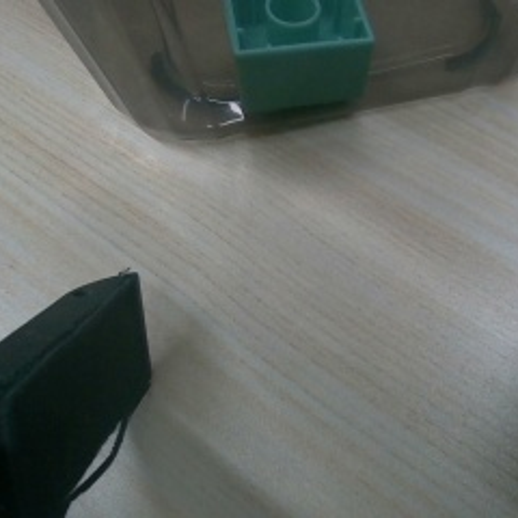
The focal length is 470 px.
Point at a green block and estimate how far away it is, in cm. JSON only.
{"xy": [303, 39], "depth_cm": 10.8}
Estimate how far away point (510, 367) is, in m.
0.10
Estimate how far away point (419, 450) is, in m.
0.09
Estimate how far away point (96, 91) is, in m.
0.13
